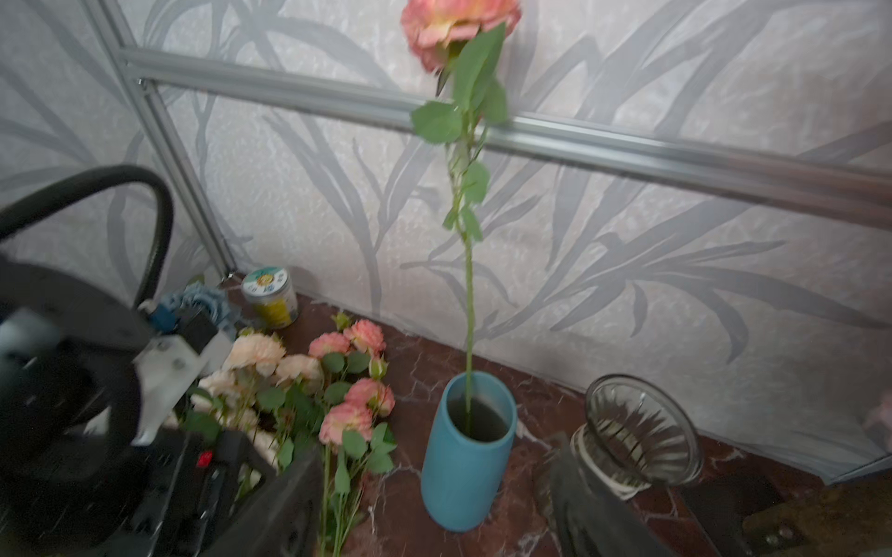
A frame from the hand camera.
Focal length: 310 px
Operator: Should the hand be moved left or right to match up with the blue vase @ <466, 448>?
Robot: Looks like right.
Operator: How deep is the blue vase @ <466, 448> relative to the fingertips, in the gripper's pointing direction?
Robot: 11.9 cm from the fingertips.
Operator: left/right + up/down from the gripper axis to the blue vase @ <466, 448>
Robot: You'd move 2.5 cm right and 15.3 cm down.
